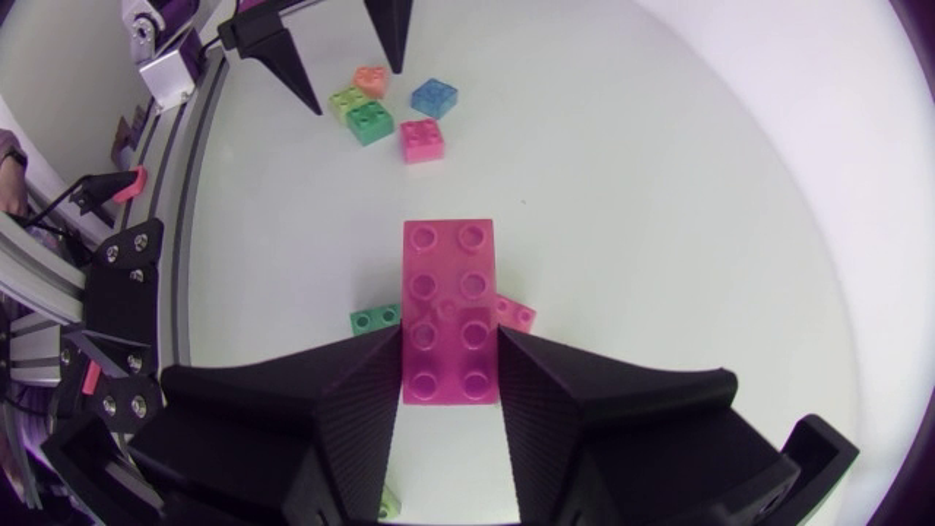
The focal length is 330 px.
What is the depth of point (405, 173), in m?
0.26
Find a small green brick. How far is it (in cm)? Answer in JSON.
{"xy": [376, 317], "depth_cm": 19.1}
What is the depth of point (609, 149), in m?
0.30
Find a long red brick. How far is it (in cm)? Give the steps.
Location: (450, 309)
Endpoints: (449, 219), (449, 403)
Span in the image = 403 − 219 = 184 px
Real span ≈ 6.1 cm
Distance from the camera = focal length × real span ÷ span in the image = 330 × 6.1 ÷ 184 = 10.9 cm
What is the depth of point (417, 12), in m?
0.40
